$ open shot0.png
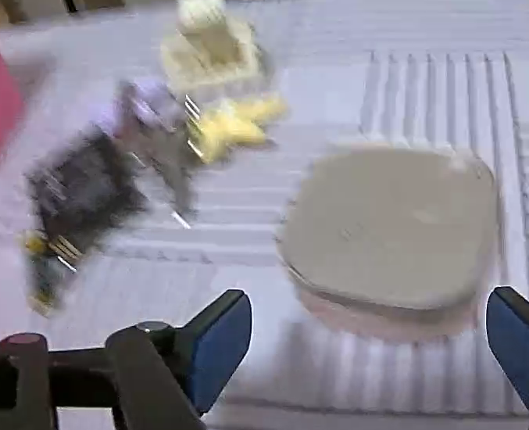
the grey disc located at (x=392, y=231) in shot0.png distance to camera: 7.8 inches.
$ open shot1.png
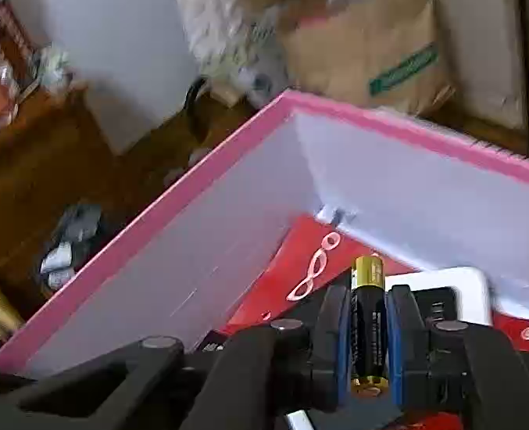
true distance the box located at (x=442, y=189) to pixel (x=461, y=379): 8.2 inches.
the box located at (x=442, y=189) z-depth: 11.1 inches.
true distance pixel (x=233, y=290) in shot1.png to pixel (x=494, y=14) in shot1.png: 42.3 inches.
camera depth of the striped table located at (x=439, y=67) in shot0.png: 11.4 inches.
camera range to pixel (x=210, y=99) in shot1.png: 68.0 inches.
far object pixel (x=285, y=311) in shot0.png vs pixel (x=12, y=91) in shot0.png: Pixel (x=12, y=91) in shot0.png.
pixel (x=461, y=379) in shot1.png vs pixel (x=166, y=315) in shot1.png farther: Pixel (x=166, y=315) in shot1.png.
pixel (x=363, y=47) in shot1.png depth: 42.8 inches.
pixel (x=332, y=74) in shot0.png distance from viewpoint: 12.0 inches.
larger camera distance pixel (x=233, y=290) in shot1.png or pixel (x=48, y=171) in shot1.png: Pixel (x=48, y=171) in shot1.png.
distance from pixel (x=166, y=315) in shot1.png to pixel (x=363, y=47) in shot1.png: 34.9 inches.
